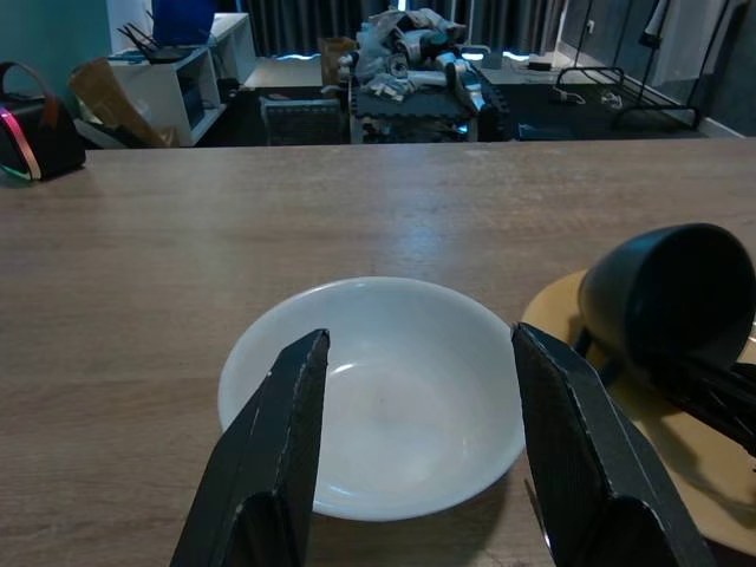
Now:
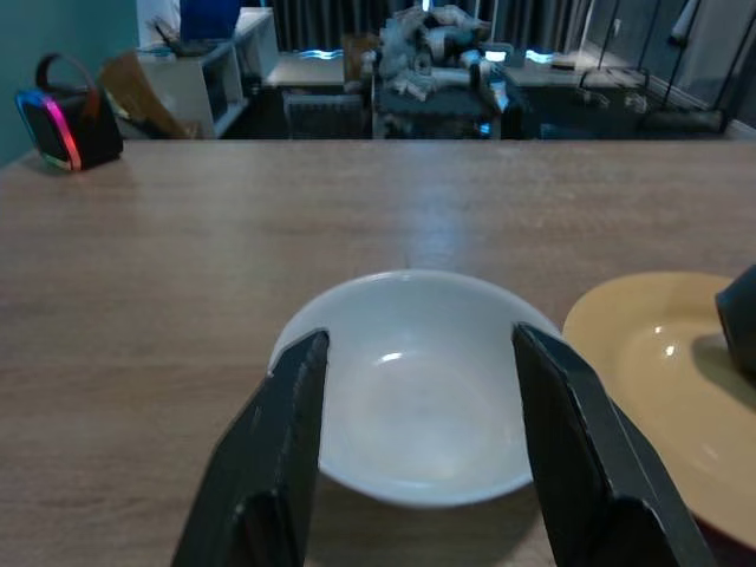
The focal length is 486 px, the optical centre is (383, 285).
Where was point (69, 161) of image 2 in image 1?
[27, 172]
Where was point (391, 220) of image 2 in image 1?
[358, 225]
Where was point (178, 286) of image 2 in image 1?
[138, 298]
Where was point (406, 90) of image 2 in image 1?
[383, 93]
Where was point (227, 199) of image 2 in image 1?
[192, 207]
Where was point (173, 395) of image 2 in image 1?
[127, 412]
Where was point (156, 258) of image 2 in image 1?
[116, 270]
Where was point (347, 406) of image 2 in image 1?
hidden
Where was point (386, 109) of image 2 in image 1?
[363, 112]
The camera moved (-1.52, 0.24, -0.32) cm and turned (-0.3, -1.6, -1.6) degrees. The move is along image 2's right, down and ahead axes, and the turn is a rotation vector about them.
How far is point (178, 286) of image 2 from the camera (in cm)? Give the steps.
Match in image 1: (138, 298)
Lens distortion: small
Corrected for the turn = (138, 298) rotated by (0.3, 1.6, 1.6) degrees = (155, 289)
Disparity in x = 155 - 178 = -23 px
Pixels from centre = 155 - 383 = -228 px
Depth = (focal length · move right - pixels from centre · move ahead) / disparity = (486 · (-1.52) - (-228) · (-0.32)) / (-23) = (-738.72 - 72.96) / (-23) = -811.68 / (-23) = 35.3 cm
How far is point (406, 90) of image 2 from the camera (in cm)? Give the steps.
Match in image 1: (383, 93)
Lens distortion: small
Corrected for the turn = (383, 93) rotated by (0.3, 1.6, 1.6) degrees = (402, 90)
Disparity in x = 402 - 406 = -4 px, too small to triangulate
Estimated depth ≈ 159.1 cm
